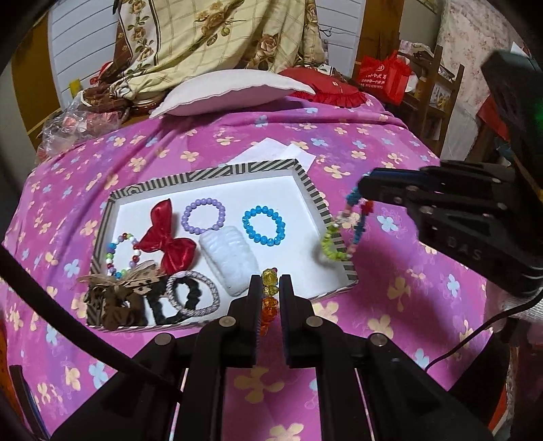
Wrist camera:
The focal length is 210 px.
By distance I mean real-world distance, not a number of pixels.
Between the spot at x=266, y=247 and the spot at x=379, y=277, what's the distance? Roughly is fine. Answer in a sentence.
The distance separating the spot at x=266, y=247 and the spot at x=379, y=277 is roughly 16cm.
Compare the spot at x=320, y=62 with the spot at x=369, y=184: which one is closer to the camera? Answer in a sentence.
Of the spot at x=320, y=62 and the spot at x=369, y=184, the camera is closer to the spot at x=369, y=184.
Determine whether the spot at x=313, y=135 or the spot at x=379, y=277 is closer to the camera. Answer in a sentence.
Depth-wise, of the spot at x=313, y=135 and the spot at x=379, y=277, the nearer is the spot at x=379, y=277.
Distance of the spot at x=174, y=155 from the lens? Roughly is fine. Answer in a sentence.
Relative to the camera, the spot at x=174, y=155 sits at a depth of 39cm.
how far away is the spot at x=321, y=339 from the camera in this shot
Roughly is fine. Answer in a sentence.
The estimated depth of the spot at x=321, y=339 from the camera is 7cm.
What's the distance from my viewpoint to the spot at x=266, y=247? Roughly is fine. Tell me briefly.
The camera is separated from the spot at x=266, y=247 by 28cm.
